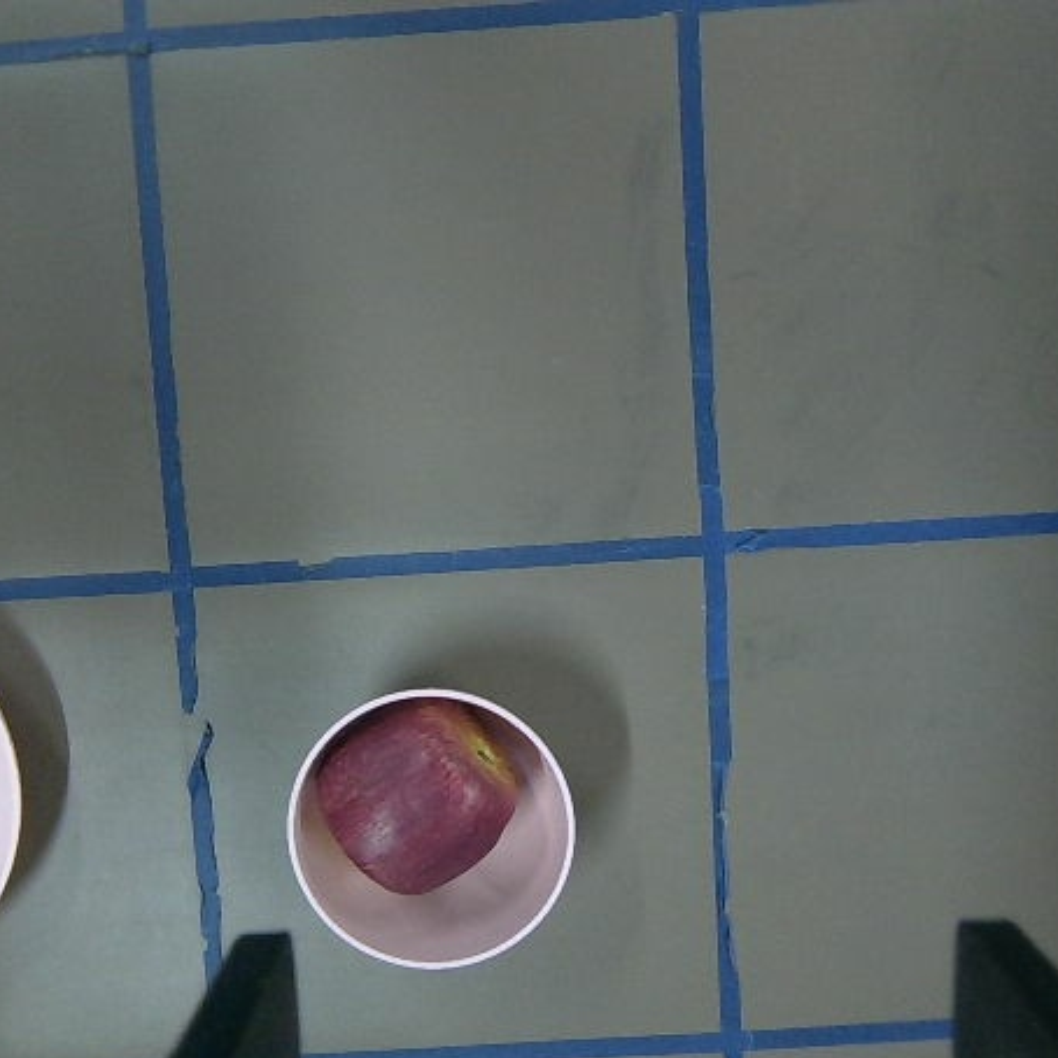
<question>Would the apple go between two walls 4.4 cm apart? Answer yes or no.</question>
<answer>No.</answer>
<question>Tell me the distance between the camera and the apple. [centimetres]</question>
<answer>46.4</answer>
